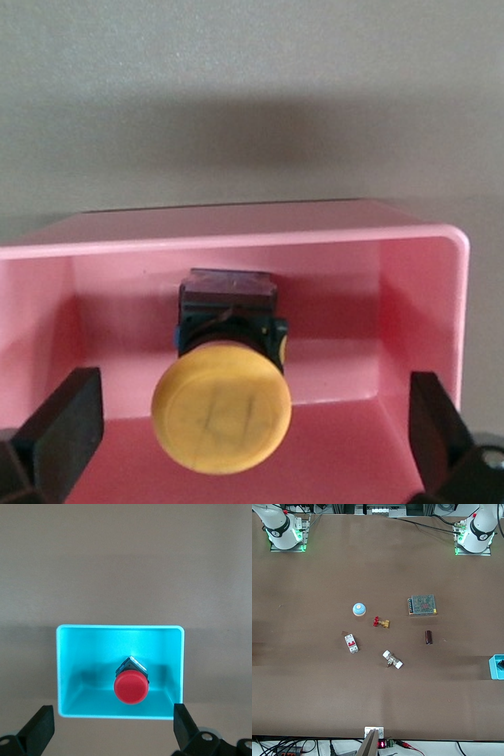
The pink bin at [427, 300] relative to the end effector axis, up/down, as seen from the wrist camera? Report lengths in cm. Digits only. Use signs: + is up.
+2.1
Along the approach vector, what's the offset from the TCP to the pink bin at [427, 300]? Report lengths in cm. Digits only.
1.7
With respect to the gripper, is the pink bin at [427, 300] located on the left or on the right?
right
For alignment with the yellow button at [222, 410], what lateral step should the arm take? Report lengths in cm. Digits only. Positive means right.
-0.9
